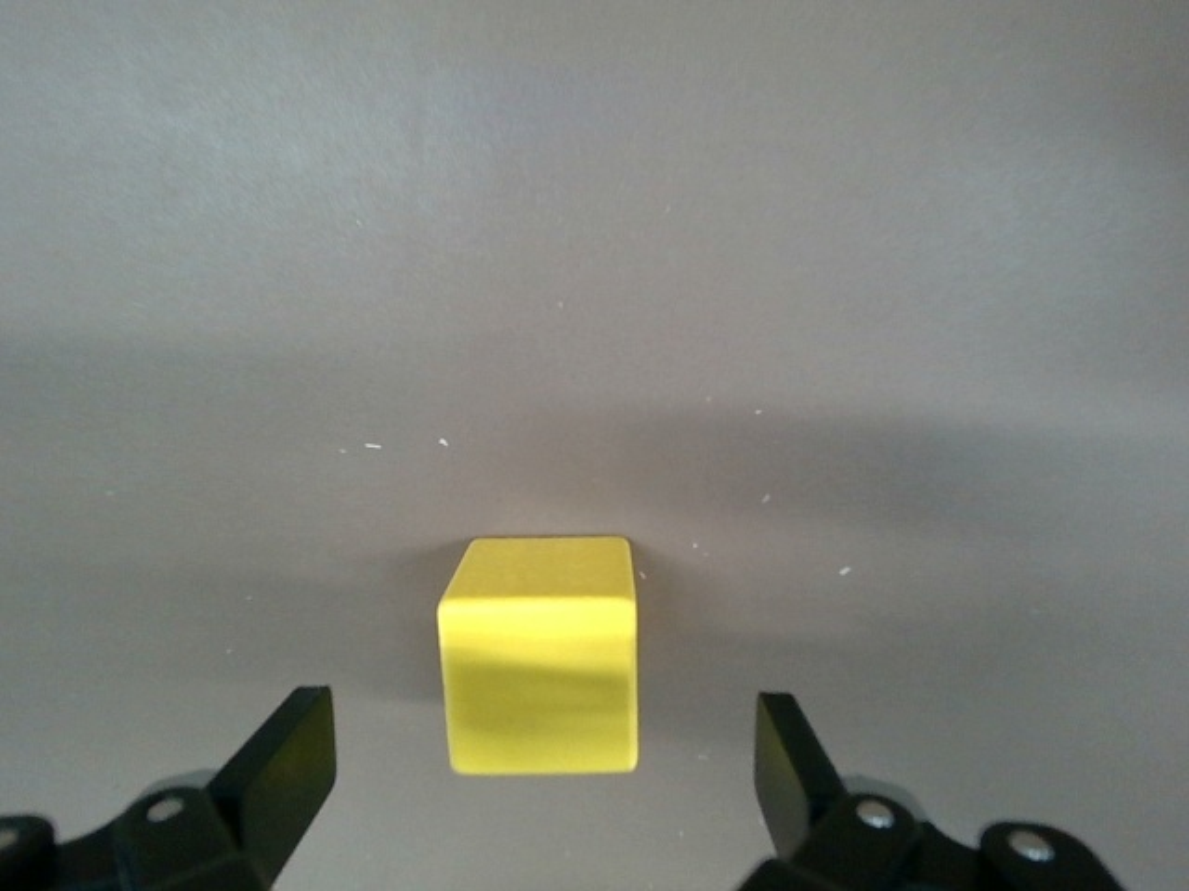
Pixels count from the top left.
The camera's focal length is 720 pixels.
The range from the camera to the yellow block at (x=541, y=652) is 177 millimetres.
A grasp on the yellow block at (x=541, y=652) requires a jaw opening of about 49 millimetres.
